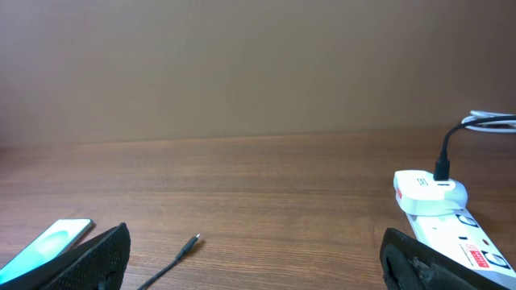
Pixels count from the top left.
- Suppose someone nudged the phone farther from the gripper. In the camera's view, would it shift right or left?
(A) left (B) right
- A
- To drag the phone away from the centre of the photo, which way should it be pulled, right or left?
(A) left (B) right
- A
- The white adapter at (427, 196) sits toward which compass direction, east or west, if this photo was taken with the camera level and looking north?
(A) east (B) west
- A
